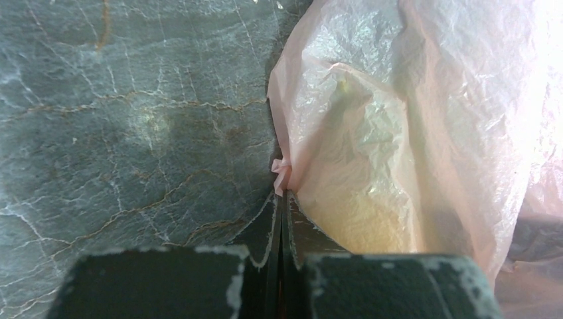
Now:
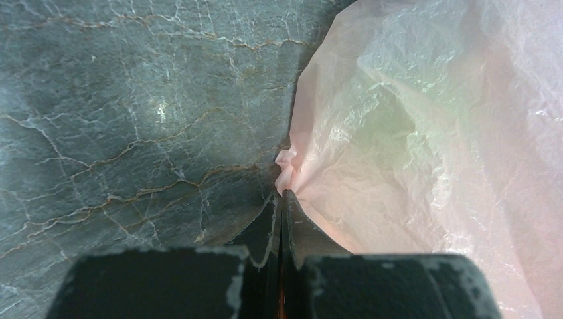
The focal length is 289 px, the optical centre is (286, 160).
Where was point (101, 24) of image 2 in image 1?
[83, 107]
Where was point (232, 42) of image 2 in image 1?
[215, 106]
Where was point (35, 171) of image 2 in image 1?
[13, 256]
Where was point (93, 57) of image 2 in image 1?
[75, 139]
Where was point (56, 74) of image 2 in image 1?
[36, 160]
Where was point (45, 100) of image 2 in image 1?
[24, 186]
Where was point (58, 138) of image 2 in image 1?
[38, 221]
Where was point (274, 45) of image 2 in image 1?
[258, 103]
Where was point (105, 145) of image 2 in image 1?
[87, 220]
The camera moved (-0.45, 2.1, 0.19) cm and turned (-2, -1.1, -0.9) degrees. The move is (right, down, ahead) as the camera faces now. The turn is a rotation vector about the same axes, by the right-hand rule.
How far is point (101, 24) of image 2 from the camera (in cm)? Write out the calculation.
In image 1: (83, 107)
Lens distortion: small
Without the rotation = (83, 107) rotated by (2, 1.1, 0.9) degrees = (91, 94)
Disparity in y = 94 - 24 = 70 px
Pixels from centre = 94 - 160 = -66 px
Depth = (focal length * move down - pixels from centre * move ahead) / disparity = (289 * 2.1 - (-66) * 0.19) / 70 = (606.9 - (-12.54)) / 70 = 619.44 / 70 = 8.8 cm
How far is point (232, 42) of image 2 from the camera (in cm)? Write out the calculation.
In image 1: (215, 106)
Lens distortion: small
Without the rotation = (215, 106) rotated by (2, 1.1, 0.9) degrees = (221, 95)
Disparity in y = 95 - 42 = 53 px
Pixels from centre = 95 - 160 = -65 px
Depth = (focal length * move down - pixels from centre * move ahead) / disparity = (289 * 2.1 - (-65) * 0.19) / 53 = (606.9 - (-12.35)) / 53 = 619.25 / 53 = 11.7 cm
